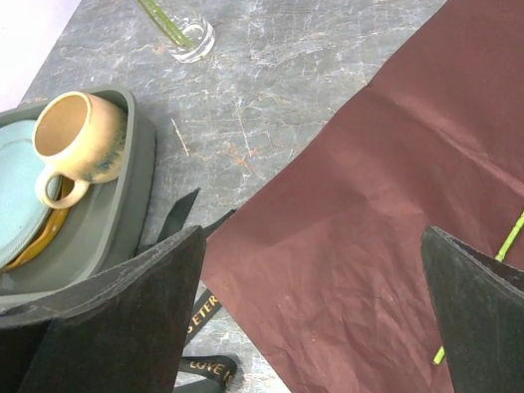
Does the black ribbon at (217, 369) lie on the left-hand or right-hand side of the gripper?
left
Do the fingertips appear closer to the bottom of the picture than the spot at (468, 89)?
yes
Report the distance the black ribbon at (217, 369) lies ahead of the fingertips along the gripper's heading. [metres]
0.015 meters
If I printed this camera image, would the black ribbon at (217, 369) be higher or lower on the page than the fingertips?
lower
